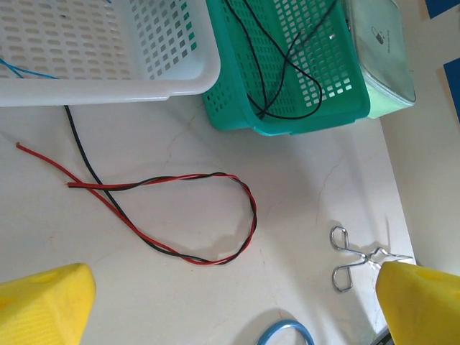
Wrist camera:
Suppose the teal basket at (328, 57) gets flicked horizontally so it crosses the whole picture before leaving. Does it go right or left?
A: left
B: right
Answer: A: left
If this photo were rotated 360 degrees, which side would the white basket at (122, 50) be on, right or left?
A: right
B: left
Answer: B: left
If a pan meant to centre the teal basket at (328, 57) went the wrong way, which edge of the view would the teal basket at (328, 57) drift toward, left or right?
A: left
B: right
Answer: B: right
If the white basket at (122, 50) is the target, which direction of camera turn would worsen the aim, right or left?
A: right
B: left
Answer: A: right
